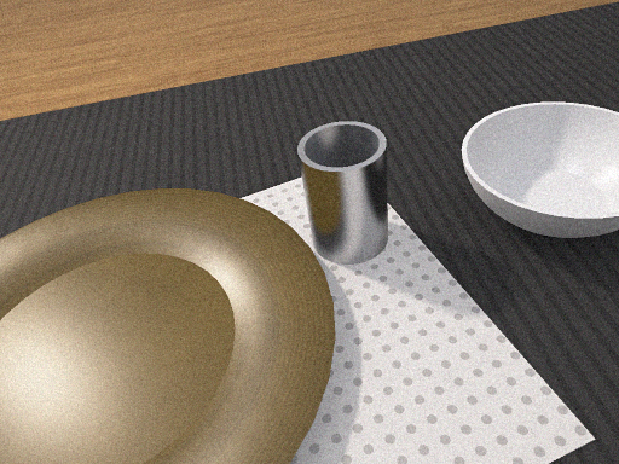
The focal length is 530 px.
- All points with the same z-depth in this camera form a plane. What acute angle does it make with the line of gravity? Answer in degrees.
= 42
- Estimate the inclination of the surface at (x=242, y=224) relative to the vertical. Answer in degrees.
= 83
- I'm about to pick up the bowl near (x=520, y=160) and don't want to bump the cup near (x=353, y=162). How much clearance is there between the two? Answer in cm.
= 4.9
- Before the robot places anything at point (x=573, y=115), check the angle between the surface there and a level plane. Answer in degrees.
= 74
